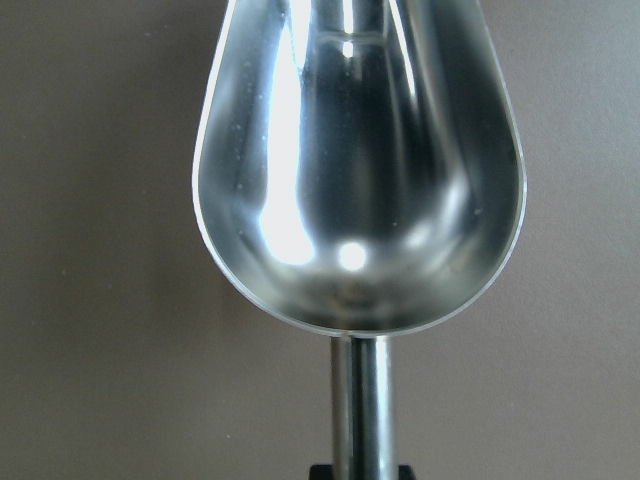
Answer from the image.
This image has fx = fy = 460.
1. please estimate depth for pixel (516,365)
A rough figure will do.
208 millimeters.
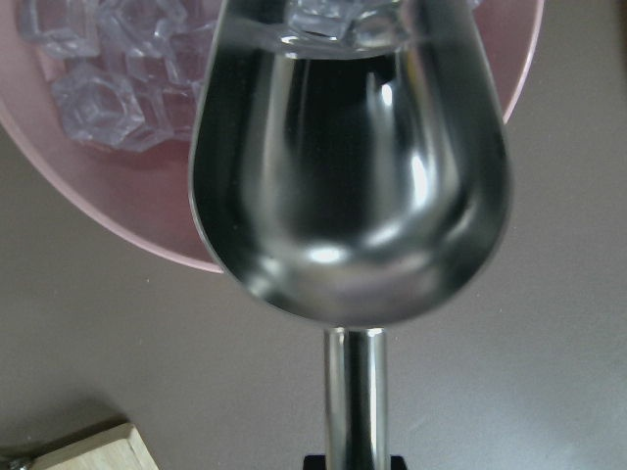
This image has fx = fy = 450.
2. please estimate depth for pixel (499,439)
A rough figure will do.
347 millimeters.
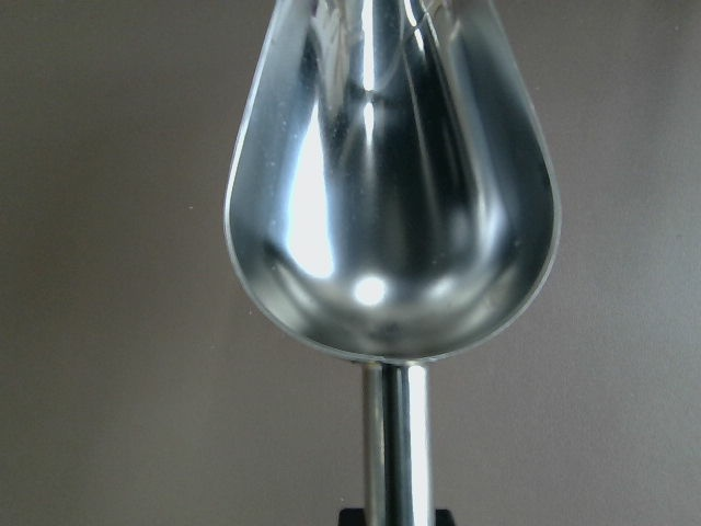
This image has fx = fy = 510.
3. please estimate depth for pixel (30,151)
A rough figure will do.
262 millimeters.
